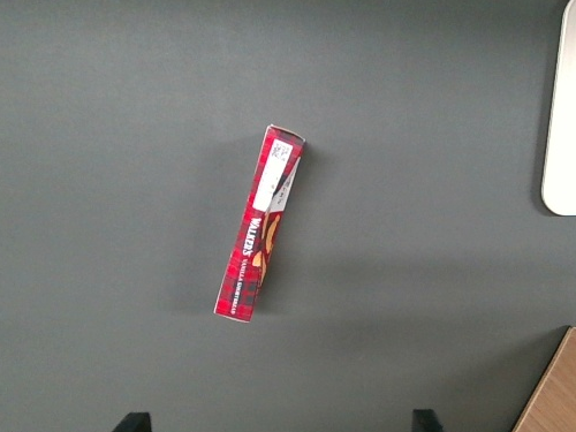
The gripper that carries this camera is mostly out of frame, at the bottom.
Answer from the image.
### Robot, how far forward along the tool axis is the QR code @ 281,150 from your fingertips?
around 311 mm

